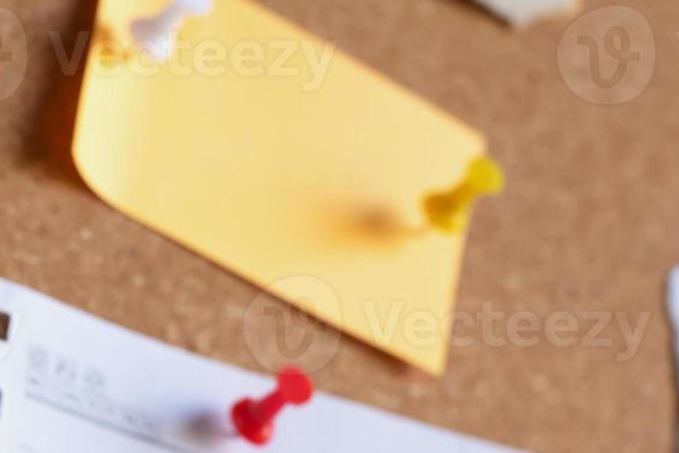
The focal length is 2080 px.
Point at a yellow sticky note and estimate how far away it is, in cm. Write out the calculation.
Location: (274, 157)
Edge pixels: (97, 19), (455, 297)
Size in pixels = sqrt((455 - 97)^2 + (297 - 19)^2) = 453 px
Physical size: about 7.9 cm
Distance from the camera = focal length * physical size / size in pixels = 2080 * 7.9 / 453 = 36.3 cm
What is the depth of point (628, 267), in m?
0.393
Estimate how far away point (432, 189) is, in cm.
37.9
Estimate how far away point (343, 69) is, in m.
0.377
